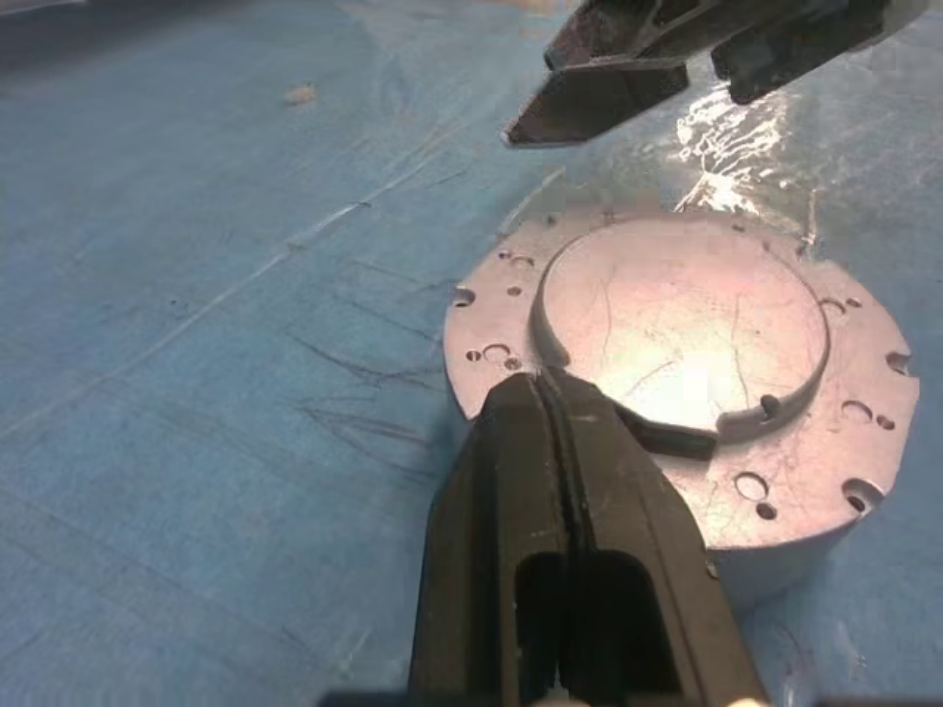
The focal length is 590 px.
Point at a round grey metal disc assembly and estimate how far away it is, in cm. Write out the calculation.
Position in the image: (699, 317)
Opposite edges: (504, 239), (880, 500)
Size in the image = √((880 - 504)² + (500 - 239)²) = 458 px
True size ≈ 9.1 cm
Distance from the camera = focal length × true size / size in the image = 590 × 9.1 / 458 = 11.7 cm
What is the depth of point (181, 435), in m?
0.14
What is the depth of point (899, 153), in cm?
23.9
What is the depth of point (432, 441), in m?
0.14
